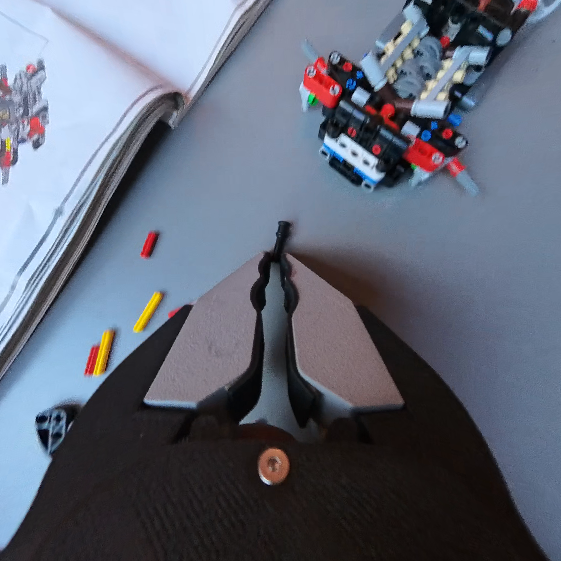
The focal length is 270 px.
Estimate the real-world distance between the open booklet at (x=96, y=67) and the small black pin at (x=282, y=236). 13.4 cm.
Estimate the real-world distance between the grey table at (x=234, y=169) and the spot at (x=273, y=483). 15.7 cm.
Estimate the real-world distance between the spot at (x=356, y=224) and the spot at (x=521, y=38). 17.2 cm.
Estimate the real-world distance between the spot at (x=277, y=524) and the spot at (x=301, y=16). 25.6 cm.
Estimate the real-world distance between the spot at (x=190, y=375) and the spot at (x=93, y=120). 14.2 cm.
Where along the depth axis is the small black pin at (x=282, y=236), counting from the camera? 15.3 cm.
